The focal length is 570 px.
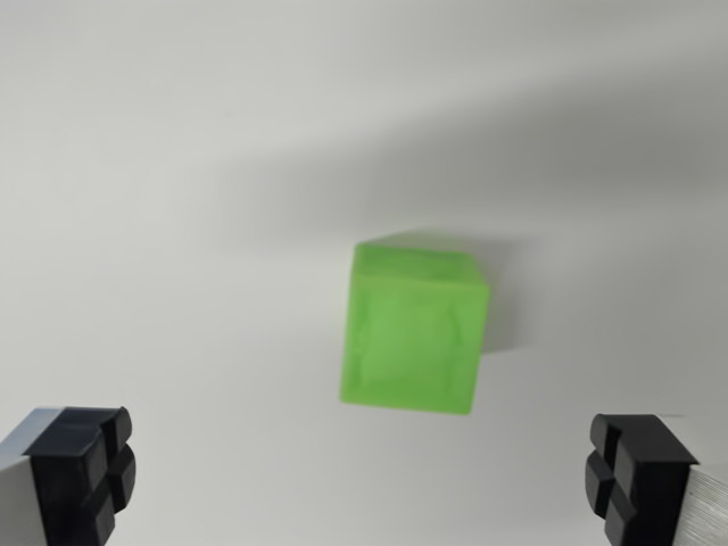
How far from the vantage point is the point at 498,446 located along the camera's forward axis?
0.947 feet

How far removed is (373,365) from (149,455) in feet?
0.468

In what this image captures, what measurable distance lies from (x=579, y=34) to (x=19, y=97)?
0.770 ft

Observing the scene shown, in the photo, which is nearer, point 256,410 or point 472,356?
point 472,356

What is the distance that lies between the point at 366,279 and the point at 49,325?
0.534 ft

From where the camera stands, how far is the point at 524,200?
10.05 inches

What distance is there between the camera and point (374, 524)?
301 millimetres

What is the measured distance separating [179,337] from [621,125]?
0.721ft

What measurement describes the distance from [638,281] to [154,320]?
0.225 meters

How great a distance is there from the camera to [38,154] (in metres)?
0.251

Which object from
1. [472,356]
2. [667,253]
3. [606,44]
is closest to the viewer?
[472,356]

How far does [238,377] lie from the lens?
27.9 centimetres

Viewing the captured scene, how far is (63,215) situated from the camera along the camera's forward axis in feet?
0.846

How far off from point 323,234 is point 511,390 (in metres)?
0.118

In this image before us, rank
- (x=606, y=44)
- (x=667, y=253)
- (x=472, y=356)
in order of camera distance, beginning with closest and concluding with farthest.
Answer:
(x=472, y=356) → (x=606, y=44) → (x=667, y=253)

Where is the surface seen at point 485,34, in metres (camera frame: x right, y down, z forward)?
(0.046, -0.098, 0.237)

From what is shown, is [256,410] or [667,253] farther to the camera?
[256,410]

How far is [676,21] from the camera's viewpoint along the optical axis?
23.5cm

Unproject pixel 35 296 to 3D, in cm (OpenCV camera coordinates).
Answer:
(-15.5, 1.0, 26.8)

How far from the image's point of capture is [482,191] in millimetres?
254

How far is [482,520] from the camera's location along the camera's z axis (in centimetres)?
30.0

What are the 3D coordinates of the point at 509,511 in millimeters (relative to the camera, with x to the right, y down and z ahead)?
(70, 122, 299)
